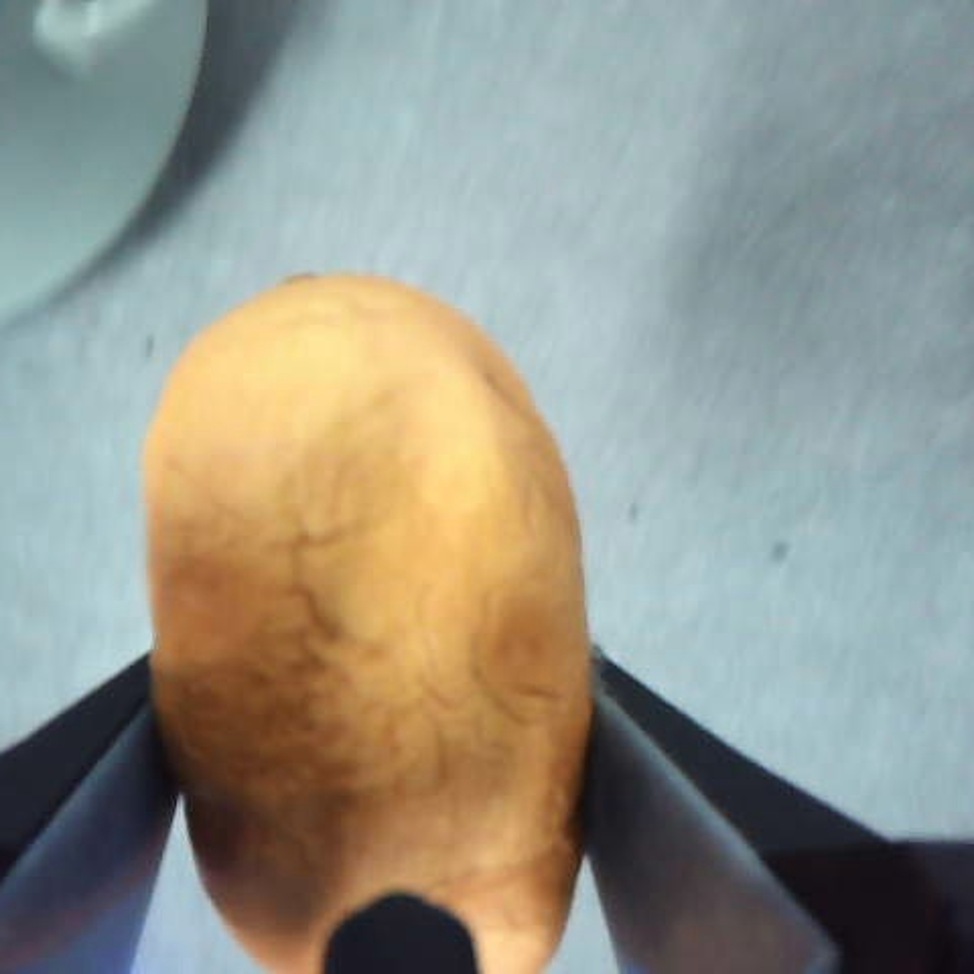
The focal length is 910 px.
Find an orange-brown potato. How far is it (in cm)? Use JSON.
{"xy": [364, 611], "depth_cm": 9.0}
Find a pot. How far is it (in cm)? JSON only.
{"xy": [31, 165], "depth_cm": 26.6}
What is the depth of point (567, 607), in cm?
10.0
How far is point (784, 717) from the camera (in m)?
0.336
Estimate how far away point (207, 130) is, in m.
0.359
